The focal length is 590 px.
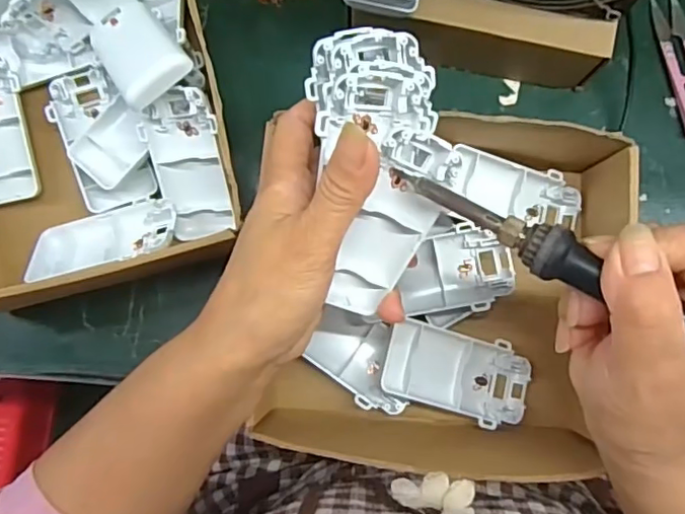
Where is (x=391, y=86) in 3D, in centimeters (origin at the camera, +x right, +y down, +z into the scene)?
(2.2, -7.8, 26.8)

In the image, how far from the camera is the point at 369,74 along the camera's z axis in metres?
0.265

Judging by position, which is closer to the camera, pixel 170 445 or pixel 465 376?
pixel 170 445

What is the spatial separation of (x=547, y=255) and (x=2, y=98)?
0.348m

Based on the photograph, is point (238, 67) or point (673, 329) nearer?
point (673, 329)

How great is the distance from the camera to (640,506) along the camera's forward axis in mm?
283

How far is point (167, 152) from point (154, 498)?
0.196m

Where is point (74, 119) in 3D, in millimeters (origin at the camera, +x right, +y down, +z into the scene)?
(-178, -92, 390)

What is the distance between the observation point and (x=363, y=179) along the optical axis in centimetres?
24.9

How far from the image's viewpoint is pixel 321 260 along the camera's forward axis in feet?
0.843

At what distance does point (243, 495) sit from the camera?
416 mm

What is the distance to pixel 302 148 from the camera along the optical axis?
28.9 centimetres

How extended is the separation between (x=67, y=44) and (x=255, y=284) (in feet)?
0.810

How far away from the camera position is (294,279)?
0.836ft

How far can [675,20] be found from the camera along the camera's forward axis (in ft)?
1.327

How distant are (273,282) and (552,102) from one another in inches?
10.02

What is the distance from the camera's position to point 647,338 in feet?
0.714

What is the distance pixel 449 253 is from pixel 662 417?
0.519ft

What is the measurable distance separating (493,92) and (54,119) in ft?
0.952

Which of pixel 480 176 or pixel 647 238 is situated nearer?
pixel 647 238

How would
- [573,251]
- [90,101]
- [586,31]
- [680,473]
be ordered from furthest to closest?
[90,101], [586,31], [680,473], [573,251]

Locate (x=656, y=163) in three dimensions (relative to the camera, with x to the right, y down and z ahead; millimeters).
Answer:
(211, -63, 397)

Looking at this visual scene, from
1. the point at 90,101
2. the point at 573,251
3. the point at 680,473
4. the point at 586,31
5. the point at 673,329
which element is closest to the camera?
the point at 673,329
